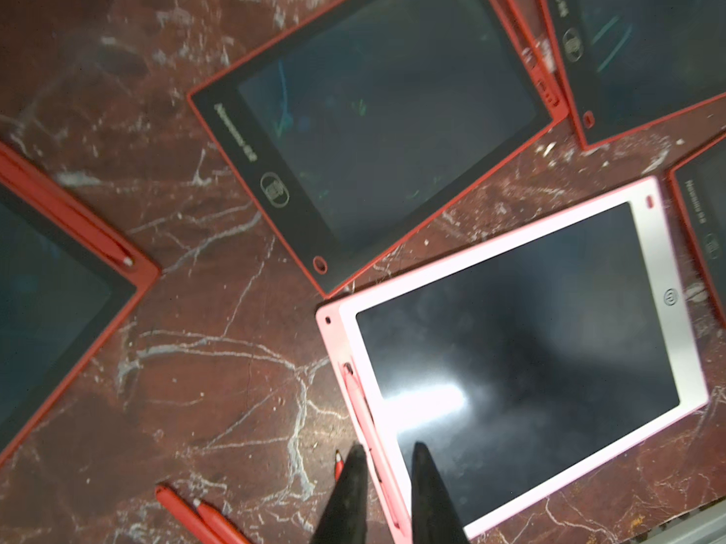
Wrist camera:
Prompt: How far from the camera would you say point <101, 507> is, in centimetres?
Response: 21.1 centimetres

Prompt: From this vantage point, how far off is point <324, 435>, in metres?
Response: 0.226 metres

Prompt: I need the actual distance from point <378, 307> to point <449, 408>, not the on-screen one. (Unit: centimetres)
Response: 8.6 centimetres

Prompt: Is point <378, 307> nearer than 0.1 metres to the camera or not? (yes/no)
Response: No

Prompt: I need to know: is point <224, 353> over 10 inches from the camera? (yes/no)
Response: No

